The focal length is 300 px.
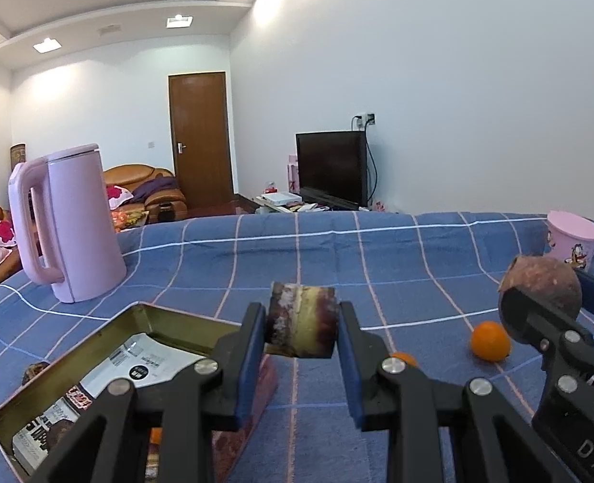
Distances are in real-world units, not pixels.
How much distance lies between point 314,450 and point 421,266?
29.5 centimetres

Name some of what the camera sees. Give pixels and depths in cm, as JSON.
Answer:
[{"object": "short purple-and-yellow cut chunk", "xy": [301, 327], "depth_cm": 11.1}]

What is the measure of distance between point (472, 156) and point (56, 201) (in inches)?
54.71

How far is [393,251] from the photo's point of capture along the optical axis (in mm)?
395

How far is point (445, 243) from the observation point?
39.0 centimetres

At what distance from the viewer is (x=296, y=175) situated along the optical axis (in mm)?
2372

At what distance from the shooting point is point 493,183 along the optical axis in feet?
3.351

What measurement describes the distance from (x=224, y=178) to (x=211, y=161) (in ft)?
1.095

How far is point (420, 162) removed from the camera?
1370mm

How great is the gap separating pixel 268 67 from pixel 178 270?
294.8 cm

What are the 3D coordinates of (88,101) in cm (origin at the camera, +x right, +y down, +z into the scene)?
(-293.8, -195.3, 299.9)

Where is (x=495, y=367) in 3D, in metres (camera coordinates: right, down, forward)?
(0.171, 0.110, 0.194)

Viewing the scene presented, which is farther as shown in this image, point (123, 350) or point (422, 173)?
point (422, 173)

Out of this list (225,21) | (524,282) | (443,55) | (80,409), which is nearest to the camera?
(524,282)

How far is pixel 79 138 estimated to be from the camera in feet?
10.108

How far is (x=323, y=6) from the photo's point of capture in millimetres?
1671

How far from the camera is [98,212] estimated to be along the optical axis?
0.348 m

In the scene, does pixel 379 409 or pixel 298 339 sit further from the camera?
pixel 298 339
